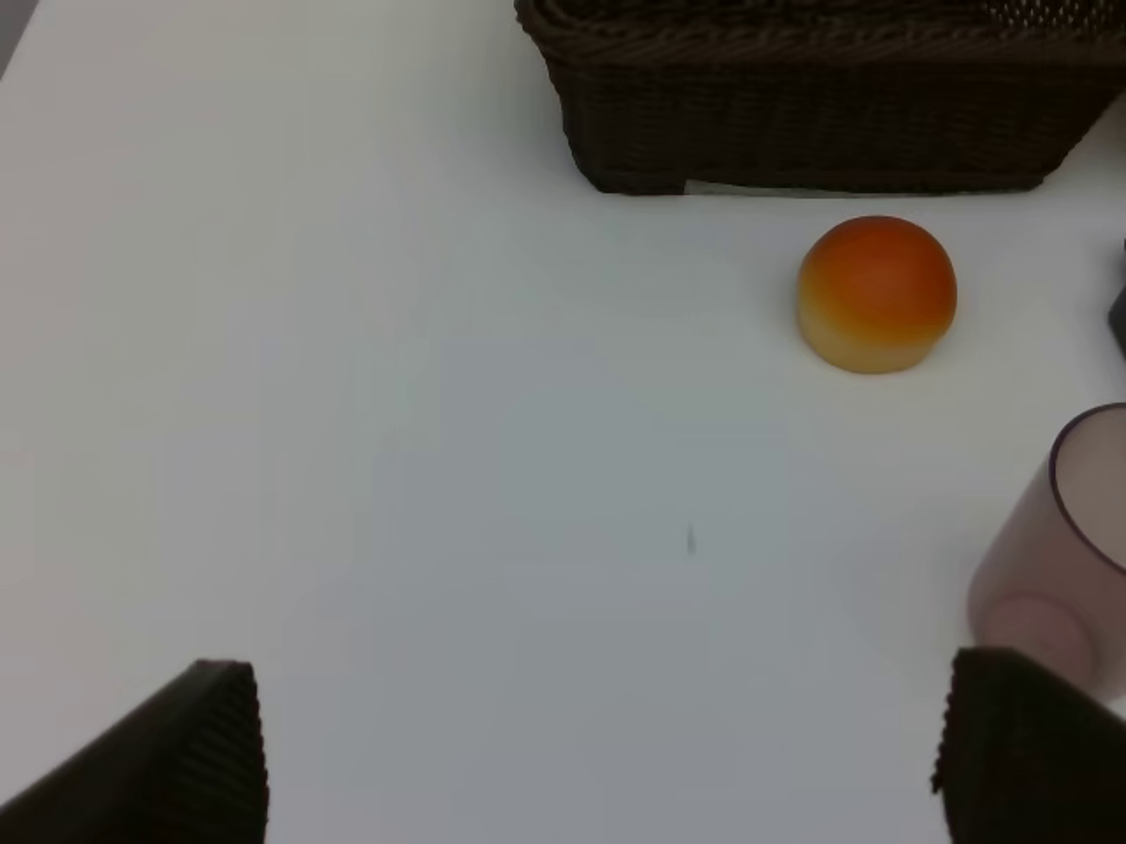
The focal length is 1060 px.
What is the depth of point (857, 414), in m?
0.45
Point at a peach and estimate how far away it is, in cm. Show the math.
Position in the image: (878, 292)
Opposite edges: (797, 295), (956, 295)
Apparent span = 956 - 797 = 159 px
Real span ≈ 6.5 cm
Distance = focal length · real span / apparent span = 1060 · 6.5 / 159 = 43.3 cm
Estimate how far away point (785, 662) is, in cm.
38.7
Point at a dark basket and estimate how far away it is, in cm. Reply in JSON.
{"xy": [827, 123], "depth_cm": 47.6}
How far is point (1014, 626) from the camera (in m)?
0.36
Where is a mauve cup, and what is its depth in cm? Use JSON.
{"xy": [1065, 537], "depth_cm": 30.7}
